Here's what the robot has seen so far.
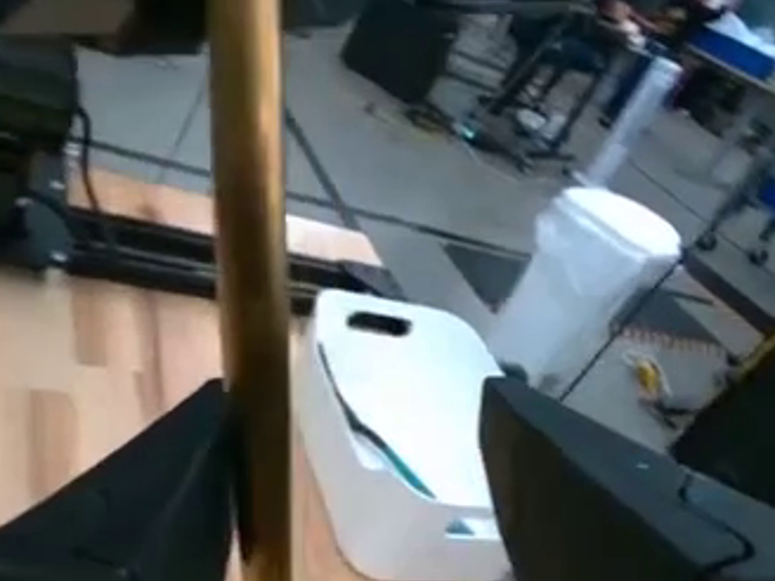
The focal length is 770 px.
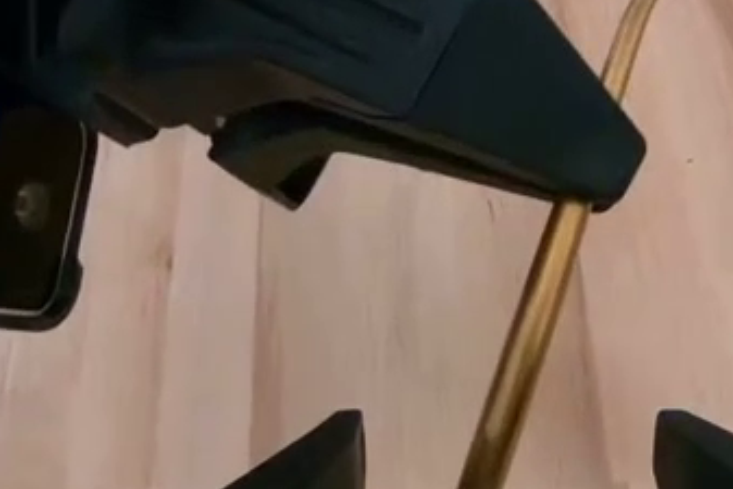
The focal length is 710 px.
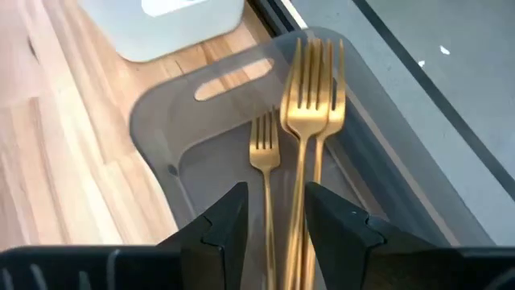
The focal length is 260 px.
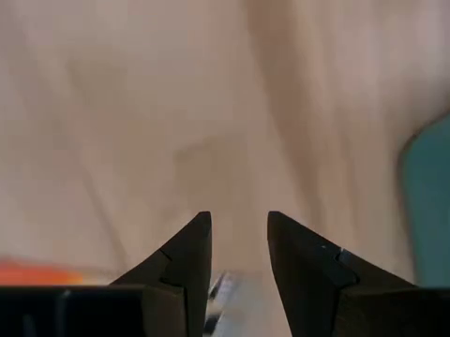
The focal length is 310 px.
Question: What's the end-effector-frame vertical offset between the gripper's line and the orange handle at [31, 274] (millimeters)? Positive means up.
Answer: -60

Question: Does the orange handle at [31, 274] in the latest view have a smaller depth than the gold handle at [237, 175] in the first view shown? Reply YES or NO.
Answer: NO

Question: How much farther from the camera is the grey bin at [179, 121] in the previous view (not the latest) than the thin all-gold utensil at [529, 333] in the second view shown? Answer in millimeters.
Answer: 107

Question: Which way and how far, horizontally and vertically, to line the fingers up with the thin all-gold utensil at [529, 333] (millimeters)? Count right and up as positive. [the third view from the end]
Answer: 1, 13

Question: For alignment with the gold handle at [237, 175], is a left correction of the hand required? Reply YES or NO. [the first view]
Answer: YES

